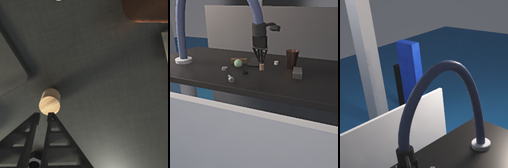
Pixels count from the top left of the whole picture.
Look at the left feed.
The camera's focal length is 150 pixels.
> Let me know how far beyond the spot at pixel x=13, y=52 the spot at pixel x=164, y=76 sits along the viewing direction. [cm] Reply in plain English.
Relative to the spot at pixel x=13, y=52, the spot at pixel x=164, y=76 is further back by 4.6 cm.
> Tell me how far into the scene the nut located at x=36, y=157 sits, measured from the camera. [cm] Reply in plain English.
The picture puts the nut located at x=36, y=157 at a depth of 20.5 cm.
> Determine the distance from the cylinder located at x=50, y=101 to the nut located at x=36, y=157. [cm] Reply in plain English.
The actual distance between the cylinder located at x=50, y=101 and the nut located at x=36, y=157 is close to 9.9 cm.
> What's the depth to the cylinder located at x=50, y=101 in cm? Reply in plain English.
Looking through the camera, the cylinder located at x=50, y=101 is about 16.5 cm away.
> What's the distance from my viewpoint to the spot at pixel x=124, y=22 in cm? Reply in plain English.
The spot at pixel x=124, y=22 lies at roughly 18.0 cm from the camera.
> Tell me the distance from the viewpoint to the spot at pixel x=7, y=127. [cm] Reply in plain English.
The camera depth at the spot at pixel x=7, y=127 is 19.8 cm.
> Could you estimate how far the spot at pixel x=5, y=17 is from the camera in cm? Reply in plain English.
Relative to the camera, the spot at pixel x=5, y=17 sits at a depth of 15.8 cm.
